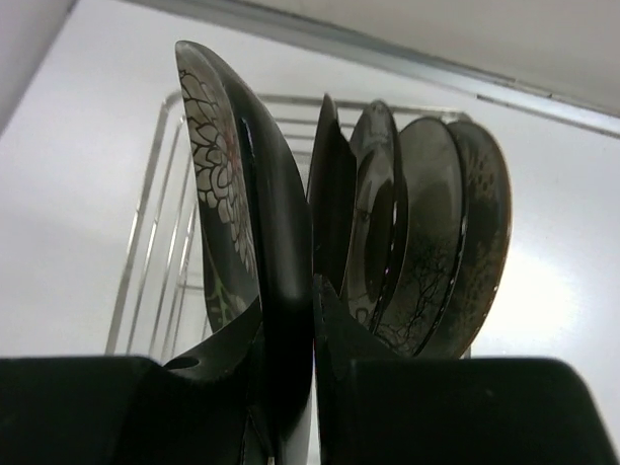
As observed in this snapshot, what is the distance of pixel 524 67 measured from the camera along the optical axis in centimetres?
46.9

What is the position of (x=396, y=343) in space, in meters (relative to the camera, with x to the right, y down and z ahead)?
(0.062, 0.079, 0.284)

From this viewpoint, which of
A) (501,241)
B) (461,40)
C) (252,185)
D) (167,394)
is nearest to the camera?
(167,394)

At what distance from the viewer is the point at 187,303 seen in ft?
1.479

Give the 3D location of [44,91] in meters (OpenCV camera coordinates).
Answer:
(-0.358, -0.190, 0.537)

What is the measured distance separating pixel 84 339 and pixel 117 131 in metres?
0.259

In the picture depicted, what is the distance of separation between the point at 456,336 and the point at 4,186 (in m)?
0.558

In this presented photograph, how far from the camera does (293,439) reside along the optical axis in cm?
11.8

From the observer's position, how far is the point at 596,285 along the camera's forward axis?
0.429 meters

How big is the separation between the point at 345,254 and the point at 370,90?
1.016 feet

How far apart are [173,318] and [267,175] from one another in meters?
0.379

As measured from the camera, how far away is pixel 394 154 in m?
0.250

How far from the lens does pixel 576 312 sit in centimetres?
42.4

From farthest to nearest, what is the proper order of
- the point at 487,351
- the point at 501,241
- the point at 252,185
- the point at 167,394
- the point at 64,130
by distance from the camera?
the point at 64,130 → the point at 487,351 → the point at 501,241 → the point at 252,185 → the point at 167,394

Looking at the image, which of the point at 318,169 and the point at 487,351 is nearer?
the point at 318,169

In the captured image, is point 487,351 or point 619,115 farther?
point 619,115

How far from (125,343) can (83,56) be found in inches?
15.49

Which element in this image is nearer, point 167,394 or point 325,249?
point 167,394

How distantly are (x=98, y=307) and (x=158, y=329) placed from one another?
0.078 m

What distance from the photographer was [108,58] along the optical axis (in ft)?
1.779

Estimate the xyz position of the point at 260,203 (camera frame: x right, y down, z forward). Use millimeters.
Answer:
(-13, -8, 110)

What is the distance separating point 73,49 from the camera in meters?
0.551

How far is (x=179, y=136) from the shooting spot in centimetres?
50.4
